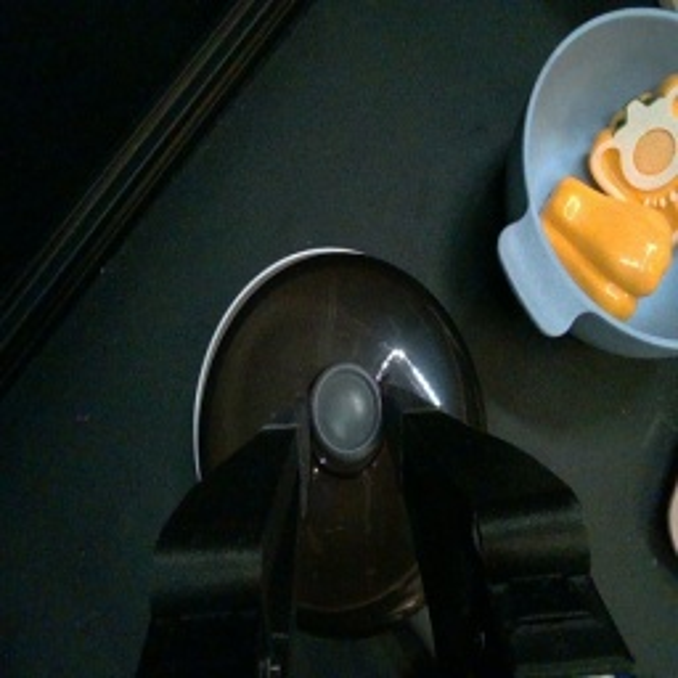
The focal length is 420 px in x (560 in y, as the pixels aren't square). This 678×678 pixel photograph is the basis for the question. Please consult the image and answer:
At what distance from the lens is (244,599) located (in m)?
0.069

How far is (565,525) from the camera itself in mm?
72

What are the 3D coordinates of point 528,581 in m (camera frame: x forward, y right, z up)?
(0.071, 0.032, -0.031)

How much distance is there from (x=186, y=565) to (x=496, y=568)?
5.3 cm

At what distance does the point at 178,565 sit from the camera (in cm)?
7.0

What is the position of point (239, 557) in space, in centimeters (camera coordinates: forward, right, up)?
(7.0, -1.7, -2.7)

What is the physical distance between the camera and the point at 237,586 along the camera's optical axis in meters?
0.069

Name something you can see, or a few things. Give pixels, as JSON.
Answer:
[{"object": "tabletop", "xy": [160, 255]}, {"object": "pot lid", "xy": [279, 332]}, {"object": "grey-blue bowl", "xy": [565, 128]}]

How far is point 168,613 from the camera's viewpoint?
0.227 feet

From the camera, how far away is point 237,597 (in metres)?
0.069

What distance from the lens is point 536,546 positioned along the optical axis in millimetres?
71

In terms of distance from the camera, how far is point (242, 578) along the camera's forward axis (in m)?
0.069
